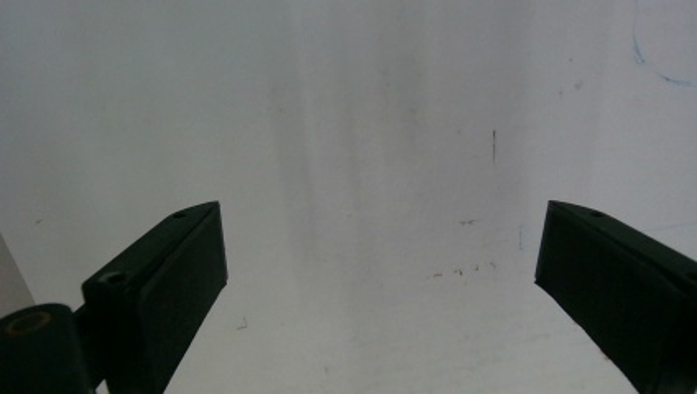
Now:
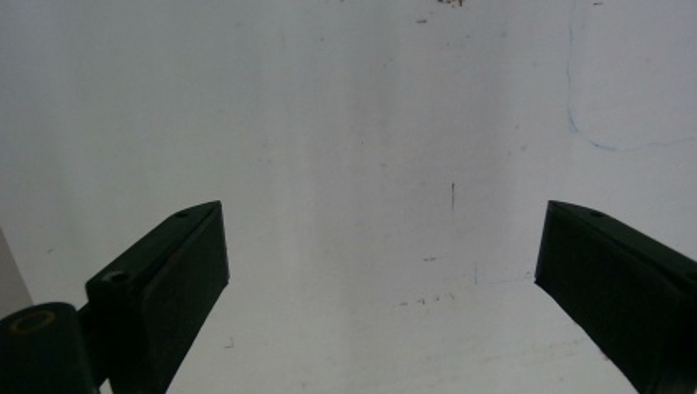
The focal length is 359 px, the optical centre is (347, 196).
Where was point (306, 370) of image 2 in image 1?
[329, 352]
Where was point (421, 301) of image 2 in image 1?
[458, 271]
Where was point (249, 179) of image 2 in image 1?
[257, 132]
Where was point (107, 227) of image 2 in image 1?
[100, 193]
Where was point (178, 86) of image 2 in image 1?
[171, 22]
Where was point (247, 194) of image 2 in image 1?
[256, 150]
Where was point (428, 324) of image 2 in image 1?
[466, 298]
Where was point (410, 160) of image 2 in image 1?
[444, 103]
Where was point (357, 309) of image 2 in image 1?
[385, 282]
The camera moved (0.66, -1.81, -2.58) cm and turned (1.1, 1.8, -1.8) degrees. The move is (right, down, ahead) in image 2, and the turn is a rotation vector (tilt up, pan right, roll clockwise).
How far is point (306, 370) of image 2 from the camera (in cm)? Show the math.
Match in image 1: (329, 352)
Lens distortion: small
Without the rotation = (329, 352) rotated by (-1.1, -1.8, 1.8) degrees = (312, 360)
Disparity in y = 360 - 370 = -10 px
Pixels from centre = 360 - 196 = 164 px
Depth = (focal length * move down - pixels from centre * move ahead) / disparity = (359 * (-1.81) - 164 * (-2.58)) / (-10) = (-649.79 - (-423.12)) / (-10) = -226.67 / (-10) = 22.7 cm
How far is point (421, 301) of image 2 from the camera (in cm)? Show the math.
Match in image 1: (458, 271)
Lens distortion: small
Without the rotation = (458, 271) rotated by (-1.1, -1.8, 1.8) degrees = (444, 281)
Disparity in x = 444 - 421 = 23 px
Pixels from centre = 444 - 347 = 97 px
Depth = (focal length * move right - pixels from centre * move ahead) / disparity = (359 * 0.66 - 97 * (-2.58)) / 23 = (236.94 - (-250.26)) / 23 = 487.2 / 23 = 21.2 cm
